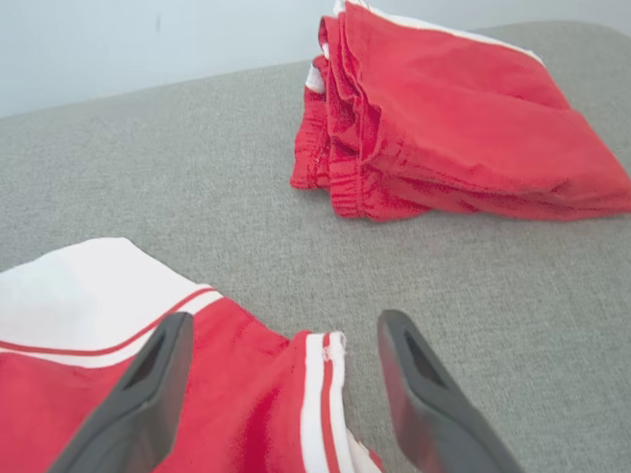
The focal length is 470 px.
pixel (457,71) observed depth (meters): 0.285
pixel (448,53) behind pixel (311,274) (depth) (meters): 0.056
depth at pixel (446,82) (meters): 0.276
